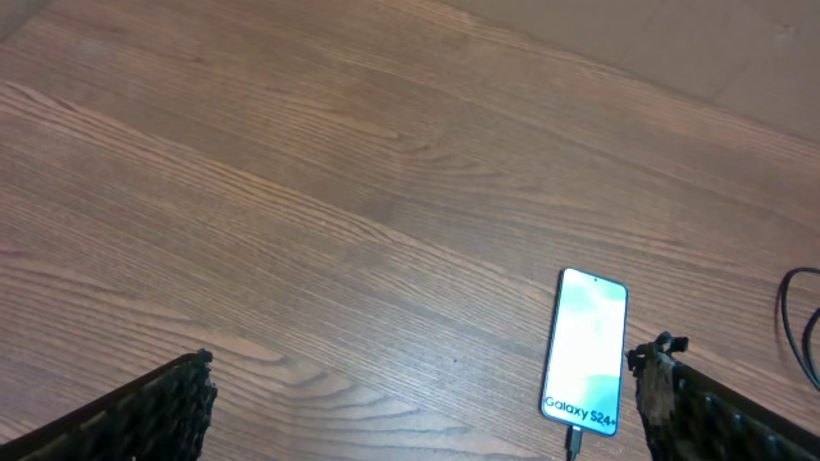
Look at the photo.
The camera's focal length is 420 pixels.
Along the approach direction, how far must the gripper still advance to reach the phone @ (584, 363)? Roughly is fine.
0.25 m

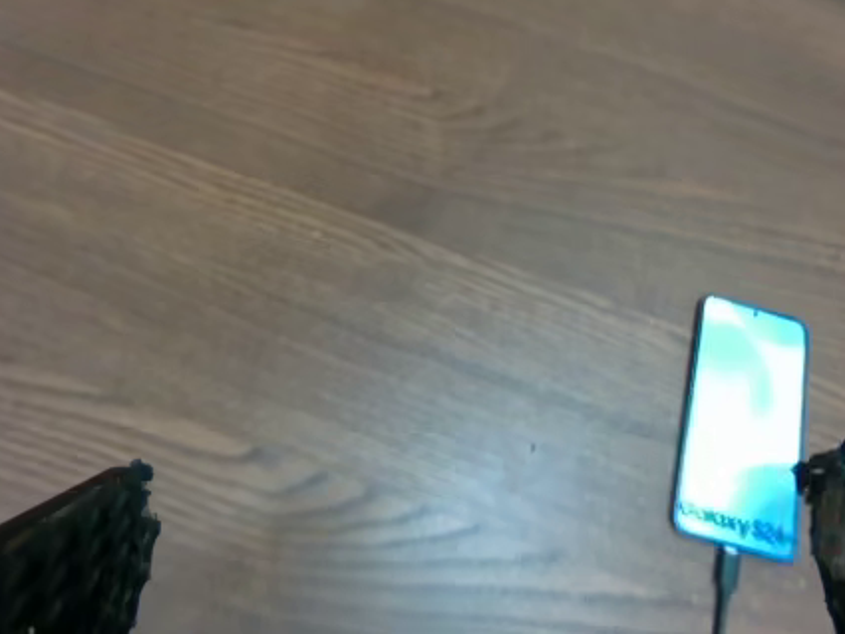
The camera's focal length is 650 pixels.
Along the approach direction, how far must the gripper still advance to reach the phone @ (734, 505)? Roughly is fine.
0.22 m

